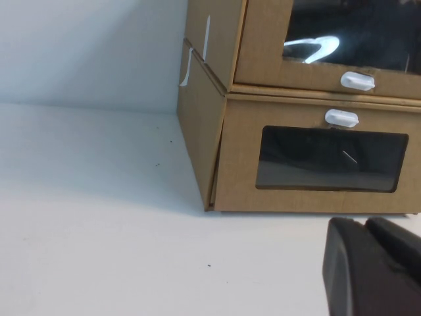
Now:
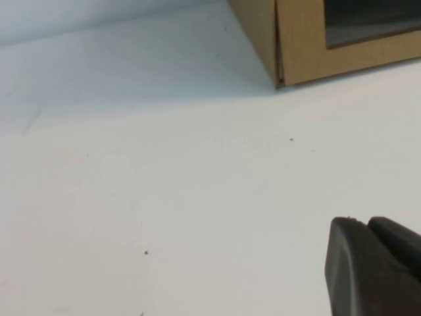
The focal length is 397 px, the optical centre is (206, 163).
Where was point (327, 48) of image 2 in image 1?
[256, 187]
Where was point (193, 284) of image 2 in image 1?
out of view
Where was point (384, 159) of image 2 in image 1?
[289, 304]
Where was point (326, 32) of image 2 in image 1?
[257, 174]
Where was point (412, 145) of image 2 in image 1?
[315, 295]
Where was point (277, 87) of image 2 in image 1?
[206, 210]
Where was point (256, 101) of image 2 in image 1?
[185, 218]
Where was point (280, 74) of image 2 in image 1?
[212, 199]
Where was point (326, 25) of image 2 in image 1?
[258, 168]
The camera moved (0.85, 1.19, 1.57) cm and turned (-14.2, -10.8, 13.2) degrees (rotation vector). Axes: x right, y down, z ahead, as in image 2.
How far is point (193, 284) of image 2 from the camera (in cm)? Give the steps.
Same point in image 1: out of view, so can't triangulate
Depth ≈ 25.9 cm
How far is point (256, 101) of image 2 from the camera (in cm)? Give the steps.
Same point in image 1: (185, 218)
Lens distortion: small
Without the rotation = (185, 218) rotated by (14.2, 10.8, -13.2) degrees = (262, 114)
Shift in y = 114 - 101 = 13 px
Pixels from centre = 114 - 163 = -49 px
Depth = (focal length * move down - pixels from centre * move ahead) / shift = (397 * 1.19 - (-49) * 1.57) / 13 = (472.43 - (-76.93)) / 13 = 549.36 / 13 = 42.3 cm
